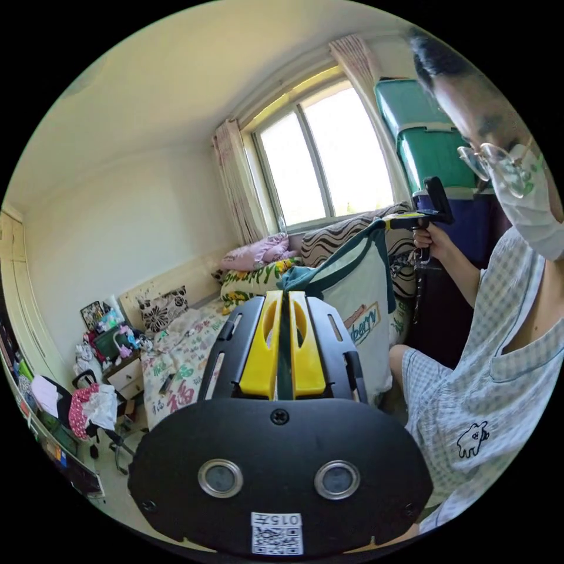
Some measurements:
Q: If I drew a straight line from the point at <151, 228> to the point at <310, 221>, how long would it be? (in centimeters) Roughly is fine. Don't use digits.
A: Two hundred twenty-five centimetres.
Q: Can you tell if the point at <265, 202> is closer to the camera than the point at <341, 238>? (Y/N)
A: N.
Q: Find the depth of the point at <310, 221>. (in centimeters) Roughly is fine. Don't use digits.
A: Two hundred centimetres.
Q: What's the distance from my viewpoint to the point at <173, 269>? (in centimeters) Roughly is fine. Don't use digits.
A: Two hundred nine centimetres.
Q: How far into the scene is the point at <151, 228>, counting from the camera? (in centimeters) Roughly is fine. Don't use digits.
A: One hundred eighty-one centimetres.
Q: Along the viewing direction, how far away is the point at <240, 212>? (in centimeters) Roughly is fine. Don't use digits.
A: Two hundred twenty-five centimetres.
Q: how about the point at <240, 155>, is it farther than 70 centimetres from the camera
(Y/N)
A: Y.
